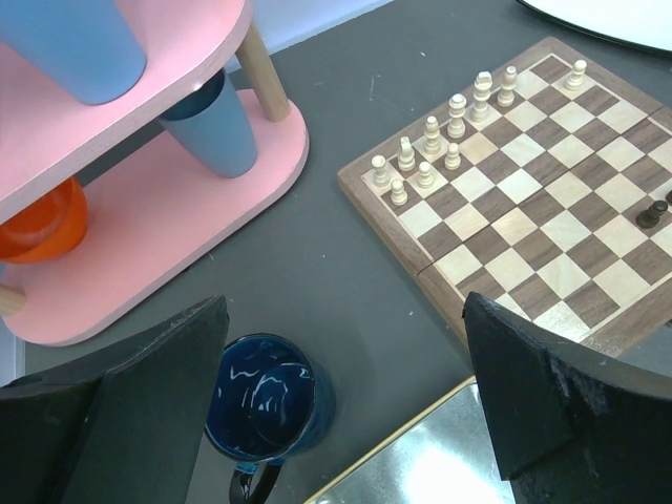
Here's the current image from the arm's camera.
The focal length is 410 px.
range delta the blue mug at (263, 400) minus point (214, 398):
52mm
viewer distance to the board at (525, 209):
370mm
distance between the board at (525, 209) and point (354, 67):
293mm
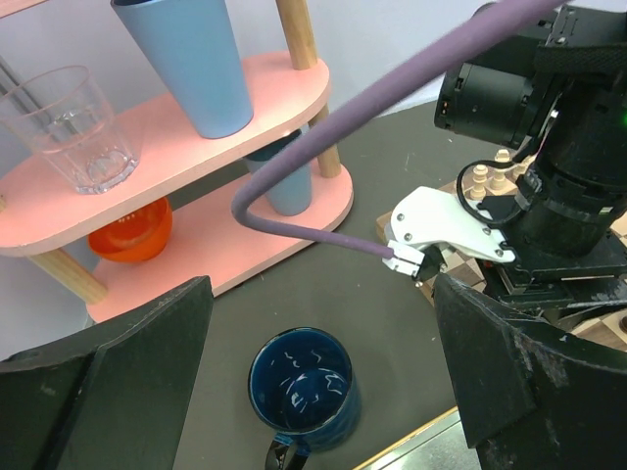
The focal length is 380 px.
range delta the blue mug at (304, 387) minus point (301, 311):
-73mm
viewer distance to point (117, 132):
349mm
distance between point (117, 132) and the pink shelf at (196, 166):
77mm
